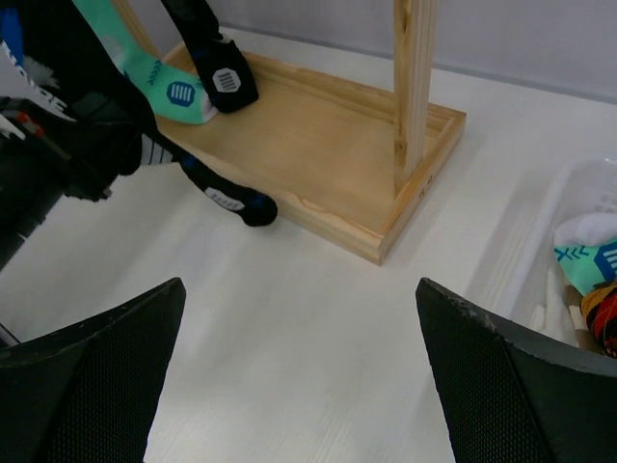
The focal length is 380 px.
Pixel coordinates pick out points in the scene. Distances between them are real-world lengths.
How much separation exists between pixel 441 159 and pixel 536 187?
12.8 centimetres

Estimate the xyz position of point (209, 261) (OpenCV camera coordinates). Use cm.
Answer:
(-13.7, 3.8, 52.6)

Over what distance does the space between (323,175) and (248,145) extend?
5.90 inches

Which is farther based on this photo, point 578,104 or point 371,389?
point 578,104

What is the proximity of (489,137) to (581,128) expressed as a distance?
12.2 centimetres

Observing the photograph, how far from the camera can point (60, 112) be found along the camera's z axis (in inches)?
13.86

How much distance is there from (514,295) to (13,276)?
0.689 metres

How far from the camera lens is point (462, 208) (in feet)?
1.615

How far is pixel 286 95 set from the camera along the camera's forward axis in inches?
26.35

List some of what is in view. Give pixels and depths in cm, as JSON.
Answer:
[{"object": "teal-and-white sock", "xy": [590, 259], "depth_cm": 38.8}]

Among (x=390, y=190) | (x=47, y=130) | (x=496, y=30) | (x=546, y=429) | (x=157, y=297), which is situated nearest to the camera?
(x=546, y=429)

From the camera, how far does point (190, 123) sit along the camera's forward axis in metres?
0.681

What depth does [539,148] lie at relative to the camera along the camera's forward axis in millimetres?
517

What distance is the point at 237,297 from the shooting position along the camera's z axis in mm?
489

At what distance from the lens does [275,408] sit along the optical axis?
41.1cm

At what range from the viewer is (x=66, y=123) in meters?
0.332

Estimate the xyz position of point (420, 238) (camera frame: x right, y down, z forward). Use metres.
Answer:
(0.143, 0.005, 0.482)

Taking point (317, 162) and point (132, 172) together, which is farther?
point (317, 162)
